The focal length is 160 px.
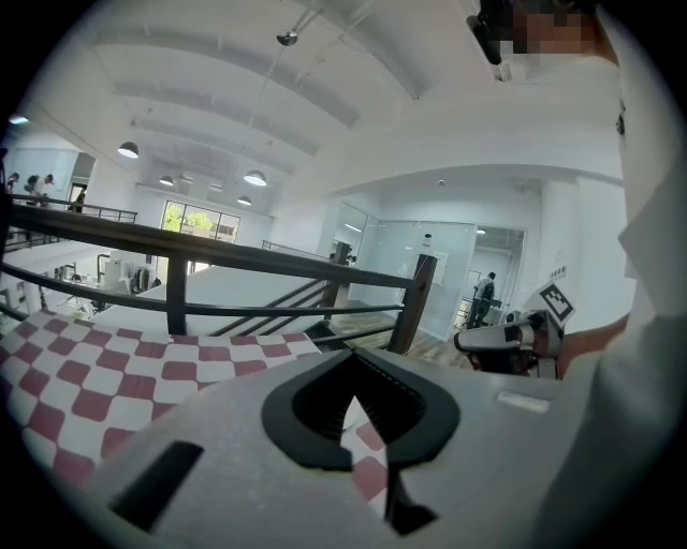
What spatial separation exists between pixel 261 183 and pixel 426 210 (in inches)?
155.09

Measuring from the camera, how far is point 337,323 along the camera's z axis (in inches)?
111.14

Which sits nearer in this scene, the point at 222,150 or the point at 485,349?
the point at 485,349

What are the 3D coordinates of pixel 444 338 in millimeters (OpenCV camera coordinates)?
(1985, 1351, 2941)

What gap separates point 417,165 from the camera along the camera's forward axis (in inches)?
63.43

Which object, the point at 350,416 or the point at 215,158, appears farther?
the point at 215,158

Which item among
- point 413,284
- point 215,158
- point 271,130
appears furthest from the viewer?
point 215,158

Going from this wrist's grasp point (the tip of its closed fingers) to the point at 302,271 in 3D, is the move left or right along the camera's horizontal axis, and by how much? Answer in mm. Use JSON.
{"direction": "left", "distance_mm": 198}

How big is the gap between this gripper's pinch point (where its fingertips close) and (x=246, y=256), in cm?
53.3

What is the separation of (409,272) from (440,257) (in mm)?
804

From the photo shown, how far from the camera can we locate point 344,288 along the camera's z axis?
4.74 m

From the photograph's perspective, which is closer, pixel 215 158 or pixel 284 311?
pixel 284 311

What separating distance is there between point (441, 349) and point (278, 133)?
19.045 ft

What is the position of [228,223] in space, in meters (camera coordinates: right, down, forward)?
(-4.419, -1.820, 5.052)

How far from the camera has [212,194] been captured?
442.0cm

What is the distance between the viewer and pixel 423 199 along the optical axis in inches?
140.75

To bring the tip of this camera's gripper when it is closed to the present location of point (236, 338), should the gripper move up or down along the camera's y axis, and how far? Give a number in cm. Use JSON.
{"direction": "down", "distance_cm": 16.4}

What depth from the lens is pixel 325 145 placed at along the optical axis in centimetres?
338.8

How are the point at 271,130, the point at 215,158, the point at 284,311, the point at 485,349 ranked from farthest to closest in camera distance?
1. the point at 215,158
2. the point at 271,130
3. the point at 284,311
4. the point at 485,349

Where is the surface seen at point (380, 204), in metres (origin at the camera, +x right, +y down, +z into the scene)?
(0.927, -1.998, 4.468)

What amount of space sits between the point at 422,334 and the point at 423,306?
1.97m

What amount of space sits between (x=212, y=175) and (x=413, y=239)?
6.71m

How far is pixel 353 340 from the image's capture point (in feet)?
7.58

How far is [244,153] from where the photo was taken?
11.762 ft

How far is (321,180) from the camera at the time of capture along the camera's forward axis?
3246 mm

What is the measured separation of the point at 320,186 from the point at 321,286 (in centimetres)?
221.2

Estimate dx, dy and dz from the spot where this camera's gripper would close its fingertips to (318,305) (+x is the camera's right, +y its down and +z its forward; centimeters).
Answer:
(-49.5, 46.6, 246.0)
